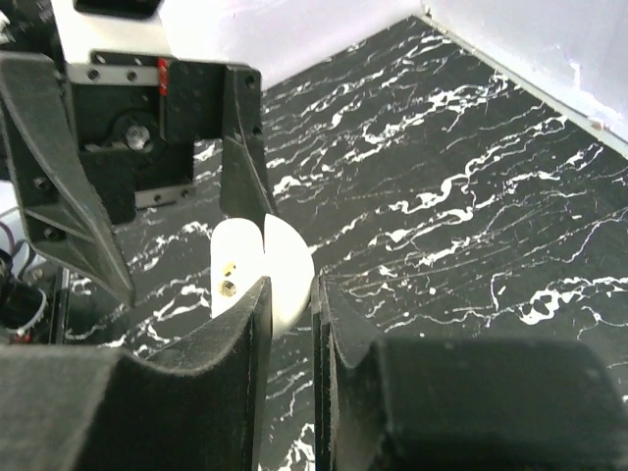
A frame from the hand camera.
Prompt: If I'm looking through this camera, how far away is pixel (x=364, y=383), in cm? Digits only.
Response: 4

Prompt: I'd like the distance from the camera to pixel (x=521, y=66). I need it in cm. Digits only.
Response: 53

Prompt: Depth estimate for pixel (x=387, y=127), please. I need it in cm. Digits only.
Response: 55

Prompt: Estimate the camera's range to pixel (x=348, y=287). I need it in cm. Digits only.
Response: 42

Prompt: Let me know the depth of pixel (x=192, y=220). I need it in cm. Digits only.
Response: 57

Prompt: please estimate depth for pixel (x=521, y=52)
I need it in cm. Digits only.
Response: 53

